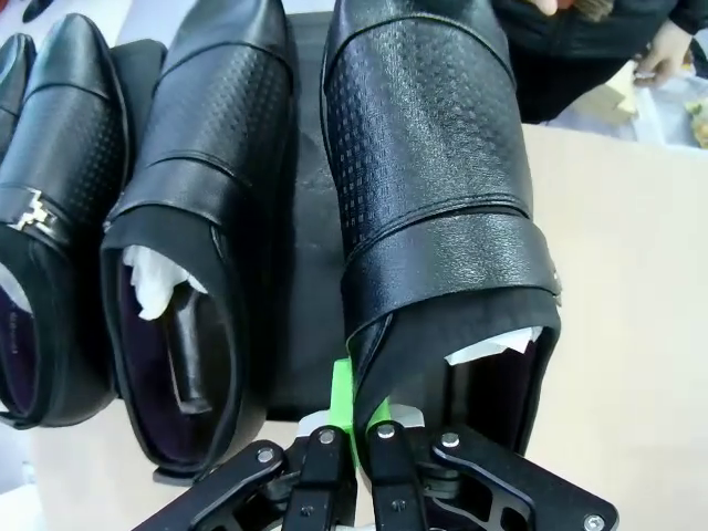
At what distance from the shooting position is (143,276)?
172mm

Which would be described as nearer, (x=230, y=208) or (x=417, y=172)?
(x=417, y=172)

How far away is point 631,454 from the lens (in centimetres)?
27.5

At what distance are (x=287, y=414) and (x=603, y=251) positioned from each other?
283 millimetres

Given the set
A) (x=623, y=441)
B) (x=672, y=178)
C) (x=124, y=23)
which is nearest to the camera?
(x=623, y=441)

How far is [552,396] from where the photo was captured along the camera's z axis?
289 millimetres

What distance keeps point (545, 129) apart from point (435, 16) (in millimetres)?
242

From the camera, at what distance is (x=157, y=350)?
18.2 cm

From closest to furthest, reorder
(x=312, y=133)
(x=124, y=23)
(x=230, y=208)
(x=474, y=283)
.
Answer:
(x=474, y=283), (x=230, y=208), (x=312, y=133), (x=124, y=23)

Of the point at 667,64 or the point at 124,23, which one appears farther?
the point at 124,23

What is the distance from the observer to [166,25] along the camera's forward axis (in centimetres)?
138.6

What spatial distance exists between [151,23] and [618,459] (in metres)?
2.062

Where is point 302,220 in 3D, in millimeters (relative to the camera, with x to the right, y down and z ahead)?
(-31, -30, 230)

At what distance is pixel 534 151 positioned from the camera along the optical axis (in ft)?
1.024

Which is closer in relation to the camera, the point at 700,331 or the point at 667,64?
the point at 700,331

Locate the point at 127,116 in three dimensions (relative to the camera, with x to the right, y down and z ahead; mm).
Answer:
(-146, -99, 215)

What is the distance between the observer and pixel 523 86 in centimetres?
54.0

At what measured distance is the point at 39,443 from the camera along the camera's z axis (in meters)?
0.315

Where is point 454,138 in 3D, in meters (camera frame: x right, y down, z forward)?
(0.030, -0.040, 0.114)

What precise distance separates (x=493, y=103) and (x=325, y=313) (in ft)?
0.506

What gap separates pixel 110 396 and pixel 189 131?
0.178 m

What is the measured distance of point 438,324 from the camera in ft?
0.337

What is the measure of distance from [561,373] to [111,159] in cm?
35.8
